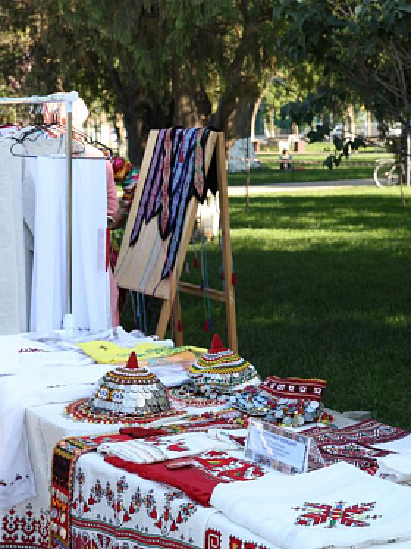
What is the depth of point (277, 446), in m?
2.34
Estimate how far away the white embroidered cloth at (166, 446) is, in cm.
251.2
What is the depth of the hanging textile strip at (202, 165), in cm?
535.9
